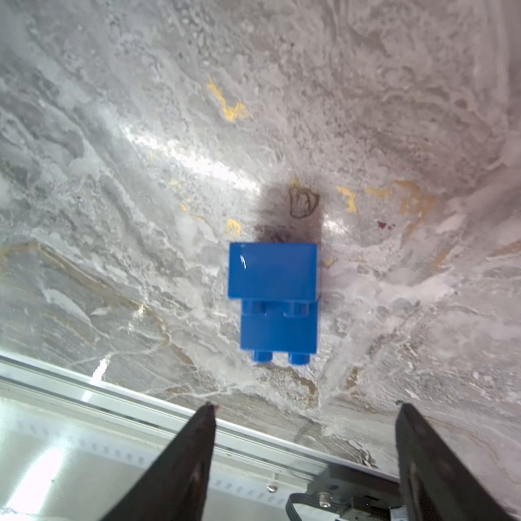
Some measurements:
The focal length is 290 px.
What would you say the width of the blue lego block @ (273,272) is (mm)? No need to be exact. -> 29 millimetres
How long is the blue lego block @ (273,272) please (mm)? No need to be exact. -> 42 millimetres
Give the depth of the blue lego block @ (273,272) relative to the camera. (Unit: mm) No need to be exact. -> 105 millimetres
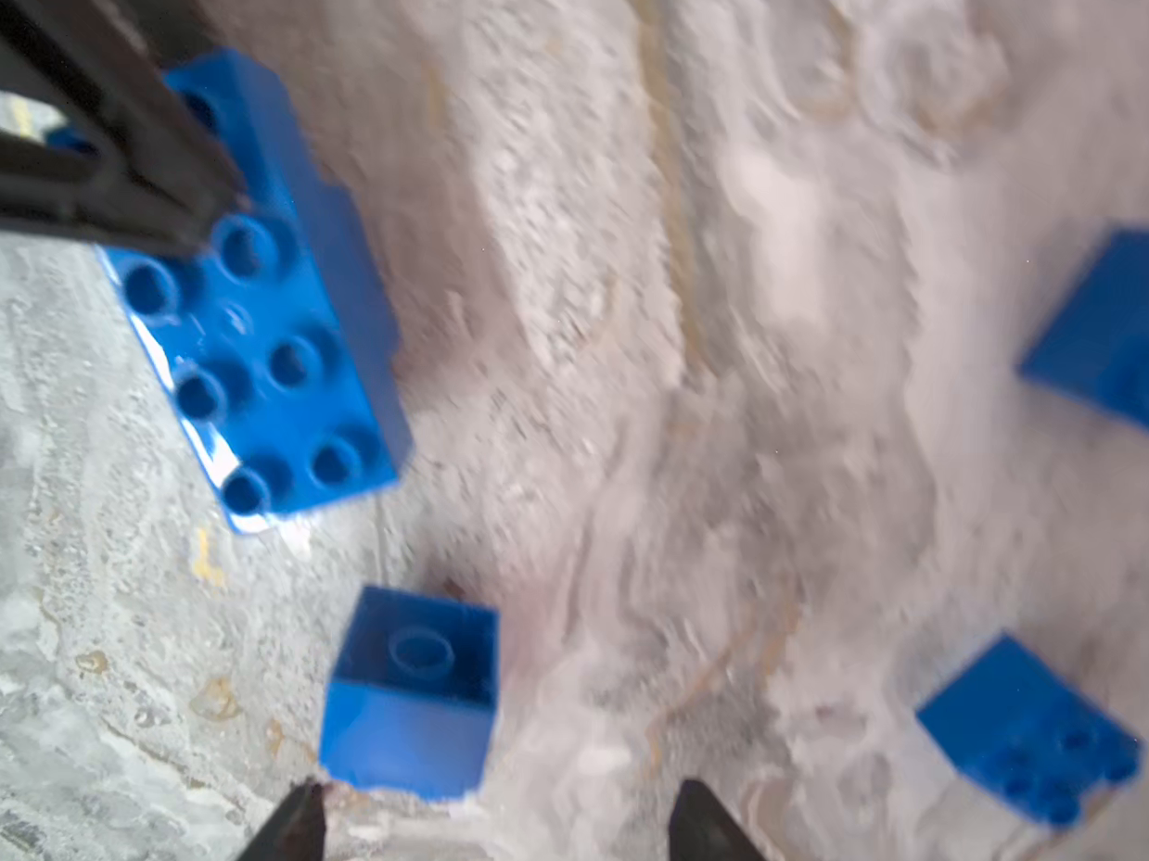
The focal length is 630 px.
Give the depth of the smaller blue lego brick @ (1022,736) relative to the camera. (Unit: mm) No need to be exact. -> 149 millimetres
